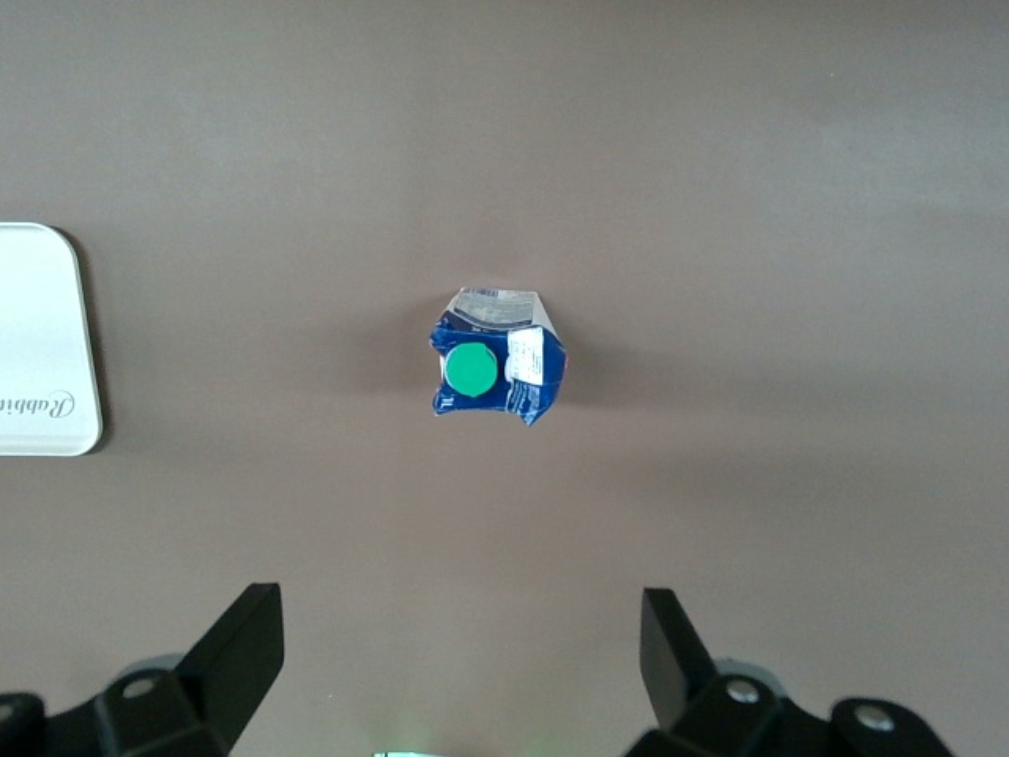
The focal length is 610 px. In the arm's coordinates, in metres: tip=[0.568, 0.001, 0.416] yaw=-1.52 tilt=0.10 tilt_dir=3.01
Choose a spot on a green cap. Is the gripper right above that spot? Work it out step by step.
Green cap: at (470, 363)
Where the gripper would land: (493, 401)
Offset right in the picture ~ -0.014 m
Offset up in the picture ~ 0.025 m
Picture right, in the arm's axes = (cos(yaw), sin(yaw)) = (cos(-1.52), sin(-1.52)) = (0.051, -0.999)
Picture up, in the arm's axes = (-sin(yaw), cos(yaw)) = (0.999, 0.051)
Move = offset right * picture right + offset up * picture up = -0.014 * (0.051, -0.999) + 0.025 * (0.999, 0.051) = (0.024, 0.015) m
Goal = tip + move = (0.568, 0.001) + (0.024, 0.015) = (0.592, 0.016) m
Distance to move = sqrt(0.024**2 + 0.015**2) = 0.028 m
Lined up (within 0.02 m)? 0.028 >= 0.02, so no
